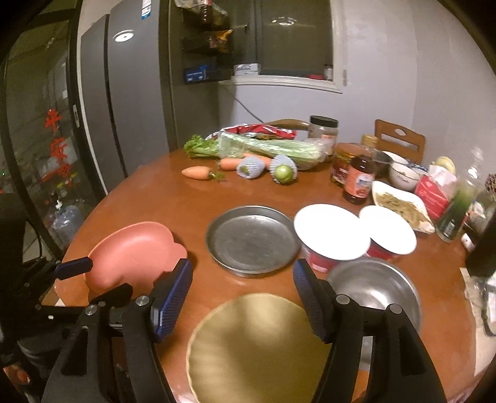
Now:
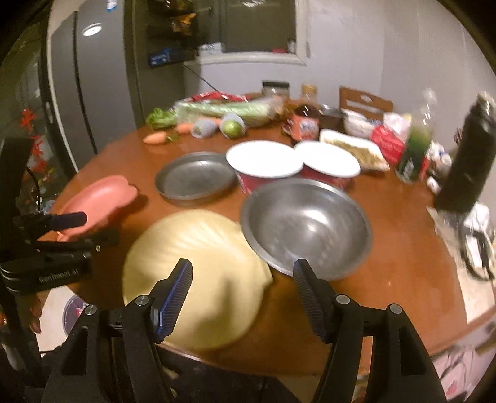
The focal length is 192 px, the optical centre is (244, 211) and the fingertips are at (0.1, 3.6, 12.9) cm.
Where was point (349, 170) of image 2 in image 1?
[409, 247]
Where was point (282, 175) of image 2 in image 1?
[354, 257]
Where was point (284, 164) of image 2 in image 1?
[353, 241]
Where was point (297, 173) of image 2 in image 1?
[366, 252]
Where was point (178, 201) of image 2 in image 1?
[236, 272]
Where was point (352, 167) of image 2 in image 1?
[409, 240]
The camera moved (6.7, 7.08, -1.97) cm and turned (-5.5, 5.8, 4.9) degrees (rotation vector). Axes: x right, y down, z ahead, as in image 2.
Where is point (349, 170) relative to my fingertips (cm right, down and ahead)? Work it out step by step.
Same point in image 1: (409, 247)
Lens distortion: too large to triangulate
Depth ≈ 25.1 cm
Right of the camera ≈ 15.7 cm
Down from the camera ≈ -6.1 cm
From the fingertips = (right, down, depth) - fingertips = (15.7, -6.1, 25.1) - (0.1, 3.6, 12.9) = (15.6, -9.7, 12.2) cm
Between the fingers? no
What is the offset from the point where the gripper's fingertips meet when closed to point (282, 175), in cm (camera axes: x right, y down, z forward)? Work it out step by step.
Same point in image 1: (354, 257)
Lens distortion: too large to triangulate
Depth ≈ 23.4 cm
Right of the camera ≈ 4.7 cm
Down from the camera ≈ -4.6 cm
From the fingertips = (right, down, depth) - fingertips = (4.7, -4.6, 23.4) - (0.1, 3.6, 12.9) = (4.6, -8.2, 10.5) cm
Between the fingers? no
